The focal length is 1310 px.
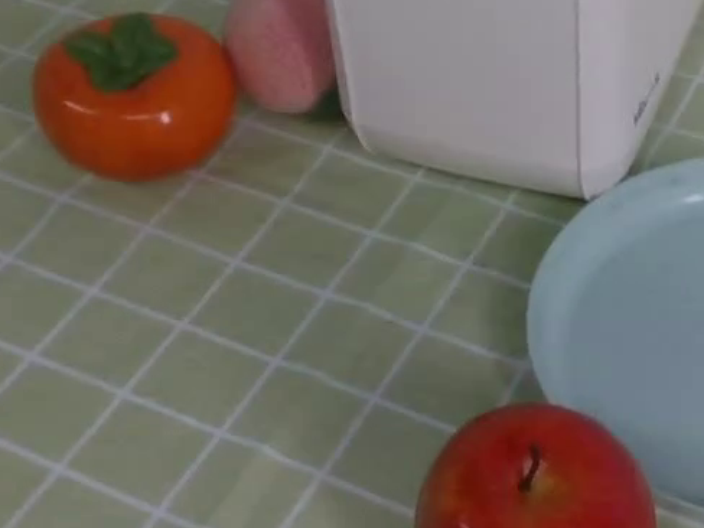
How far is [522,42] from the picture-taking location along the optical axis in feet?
1.671

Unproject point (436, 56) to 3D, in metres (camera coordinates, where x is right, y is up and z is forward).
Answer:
(0.034, 0.085, 0.534)

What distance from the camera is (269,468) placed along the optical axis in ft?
1.713

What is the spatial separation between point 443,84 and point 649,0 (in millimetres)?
92

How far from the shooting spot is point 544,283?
540 mm

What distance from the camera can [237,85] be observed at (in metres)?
0.670

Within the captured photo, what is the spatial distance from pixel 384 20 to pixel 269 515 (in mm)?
201

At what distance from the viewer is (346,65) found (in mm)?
562

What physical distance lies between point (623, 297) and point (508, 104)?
95mm

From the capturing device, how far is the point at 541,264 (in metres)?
0.543

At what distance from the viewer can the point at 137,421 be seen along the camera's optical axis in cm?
55.0

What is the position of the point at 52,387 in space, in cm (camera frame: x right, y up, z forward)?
(-12.4, -5.2, 57.1)

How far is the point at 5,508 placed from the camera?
53.2cm

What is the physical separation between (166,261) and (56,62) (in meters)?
0.105

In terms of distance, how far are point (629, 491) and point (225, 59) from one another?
1.025 ft

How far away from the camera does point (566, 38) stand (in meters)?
0.499

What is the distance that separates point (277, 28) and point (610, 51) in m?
0.170

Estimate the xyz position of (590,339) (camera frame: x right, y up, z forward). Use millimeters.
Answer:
(98, -31, 533)
